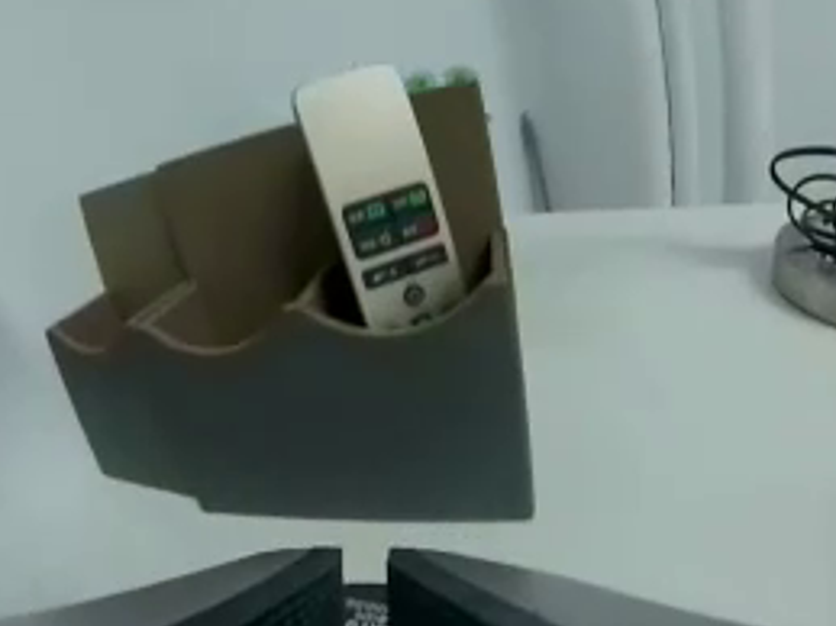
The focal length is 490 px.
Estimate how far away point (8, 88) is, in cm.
23.8
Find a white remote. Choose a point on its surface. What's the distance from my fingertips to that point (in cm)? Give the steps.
Where the fingertips would meet: pixel (319, 539), depth ≈ 10.7 cm
White remote: pixel (359, 127), depth ≈ 17.1 cm
Forward = object depth − fingertip depth = 17.1 − 10.7 = 6.4 cm
Right of the fingertips ≈ 1.1 cm
Down from the fingertips ≈ -12.0 cm
Distance = √(forward² + right² + down²) = √(6.4² + 1.1² + (-12.0)²) = 13.6 cm
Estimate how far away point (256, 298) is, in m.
0.238
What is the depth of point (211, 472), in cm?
22.2
